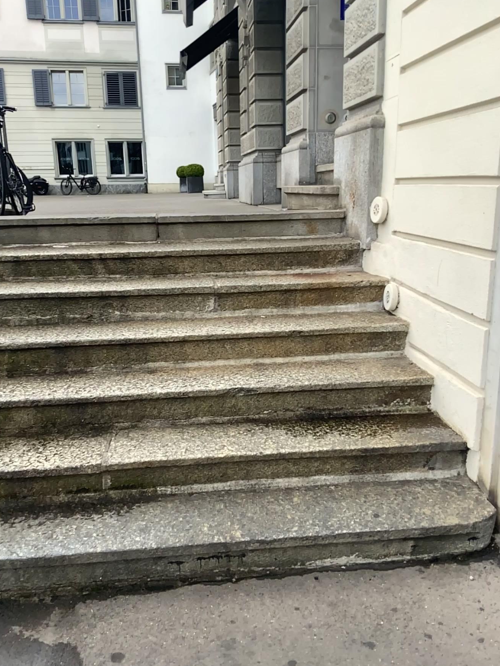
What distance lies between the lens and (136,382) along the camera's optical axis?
110 inches

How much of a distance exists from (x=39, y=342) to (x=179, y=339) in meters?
0.69

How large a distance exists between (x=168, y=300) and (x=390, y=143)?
148 cm

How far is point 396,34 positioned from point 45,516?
9.58 feet

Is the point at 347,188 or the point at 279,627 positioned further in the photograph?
the point at 347,188

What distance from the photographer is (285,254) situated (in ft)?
12.4

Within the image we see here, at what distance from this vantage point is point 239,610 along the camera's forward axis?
6.68ft

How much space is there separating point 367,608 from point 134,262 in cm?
230

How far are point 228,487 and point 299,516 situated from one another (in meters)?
0.33

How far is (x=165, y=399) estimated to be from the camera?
2773mm

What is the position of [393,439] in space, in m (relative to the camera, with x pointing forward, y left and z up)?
(2.57, -0.61, -0.45)

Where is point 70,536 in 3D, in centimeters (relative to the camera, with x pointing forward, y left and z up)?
(220, 65, -74)

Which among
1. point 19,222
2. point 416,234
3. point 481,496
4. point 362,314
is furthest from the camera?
point 19,222

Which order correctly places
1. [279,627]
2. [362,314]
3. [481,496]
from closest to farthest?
[279,627], [481,496], [362,314]

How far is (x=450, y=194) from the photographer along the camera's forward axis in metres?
2.63

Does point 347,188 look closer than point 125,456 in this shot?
No

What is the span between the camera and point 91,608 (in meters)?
2.07

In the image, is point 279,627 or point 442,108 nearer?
point 279,627

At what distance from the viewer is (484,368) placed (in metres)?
2.33

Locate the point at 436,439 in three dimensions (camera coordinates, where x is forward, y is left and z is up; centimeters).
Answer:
(257, -79, -45)

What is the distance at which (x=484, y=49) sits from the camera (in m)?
2.33

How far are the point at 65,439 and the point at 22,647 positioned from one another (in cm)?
90

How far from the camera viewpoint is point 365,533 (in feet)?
7.39
